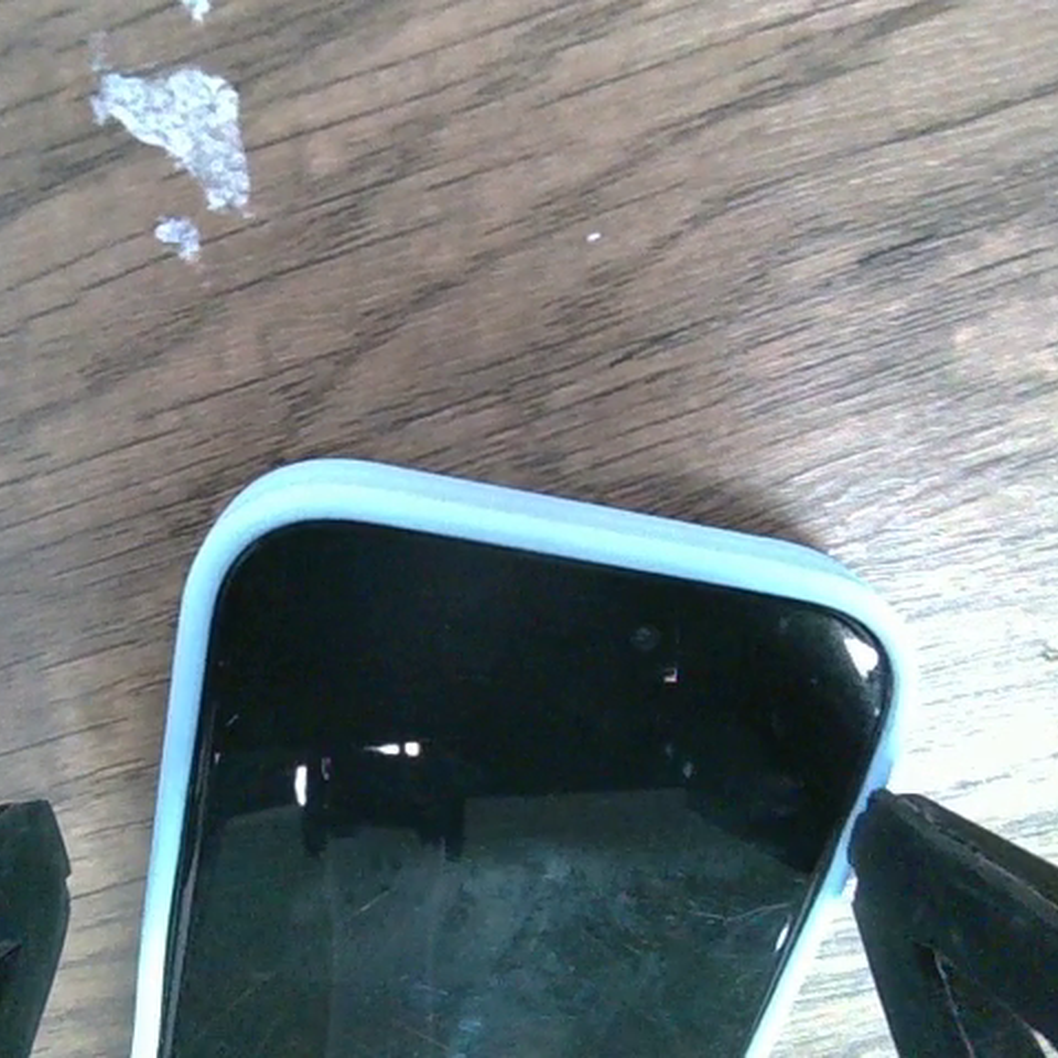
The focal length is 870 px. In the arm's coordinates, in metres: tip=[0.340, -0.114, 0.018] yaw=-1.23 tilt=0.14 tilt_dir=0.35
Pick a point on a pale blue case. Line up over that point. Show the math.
Pale blue case: pixel (512, 772)
Going straight down, the gripper lands at: (459, 851)
Gap right in the picture ≈ 0.006 m
Gap up in the picture ≈ 0.011 m
Picture right, in the arm's axes = (cos(yaw), sin(yaw)) = (cos(-1.23), sin(-1.23)) = (0.334, -0.942)
Picture up, in the arm's axes = (-sin(yaw), cos(yaw)) = (0.942, 0.334)
Move = gap right · picture right + gap up · picture up = 0.006 · (0.334, -0.942) + 0.011 · (0.942, 0.334) = (0.012, -0.002) m
Target = tip + move = (0.340, -0.114) + (0.012, -0.002) = (0.352, -0.116) m
Length of the move = √(0.012² + (-0.002)²) = 0.012 m
Lined up before moving (within 0.02 m)? 0.012 < 0.02, so yes
